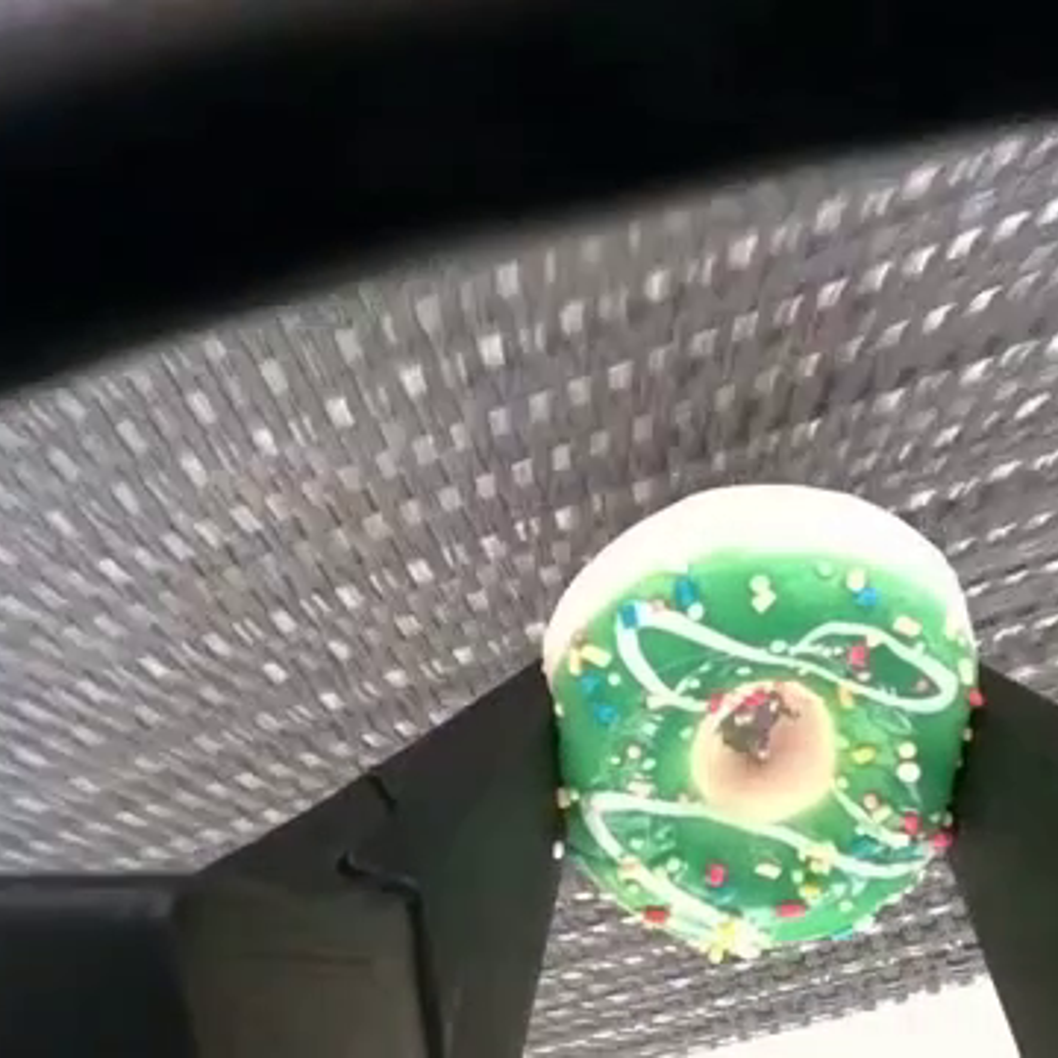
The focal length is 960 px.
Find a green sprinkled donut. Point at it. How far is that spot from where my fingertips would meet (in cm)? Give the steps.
Where the fingertips would meet: pixel (758, 706), depth ≈ 11.0 cm
Green sprinkled donut: pixel (759, 662), depth ≈ 9.2 cm
Ahead = object depth - fingertip depth = 9.2 - 11.0 = -1.8 cm
Right of the fingertips ≈ -0.2 cm
Down from the fingertips ≈ -0.7 cm
Total distance = sqrt(ahead^2 + right^2 + down^2) = sqrt((-1.8)^2 + (-0.2)^2 + (-0.7)^2) = 1.9 cm
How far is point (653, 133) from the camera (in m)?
0.107
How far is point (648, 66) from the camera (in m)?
0.105
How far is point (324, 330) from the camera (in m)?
0.119
